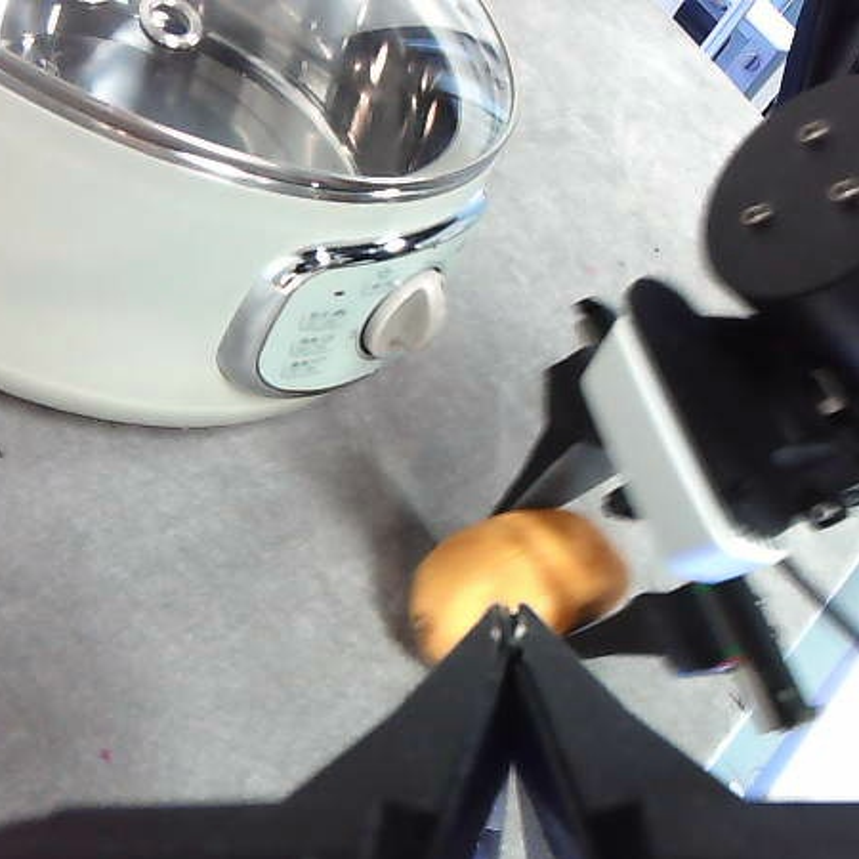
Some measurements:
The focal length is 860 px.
(1) With 100 mm more along my pointing direction, would I still be short of the pot at (77, 325)? Return JSON.
Solution: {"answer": true}
(2) What left-right and up-down translation of the end effector aligns it with the pot at (77, 325), leaving depth alone? Give it in millimetres. Return JSON. Use signs: + is right and down.
Solution: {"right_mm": -132, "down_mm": -17}
(3) How far must the end effector move forward until its tips are level with the potato at (523, 569)? Give it in millimetres. Return JSON.
Solution: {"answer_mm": 164}
(4) Does the hand's line of travel pass the potato at (523, 569) at a distance of 50 mm or less? Return JSON.
Solution: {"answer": false}
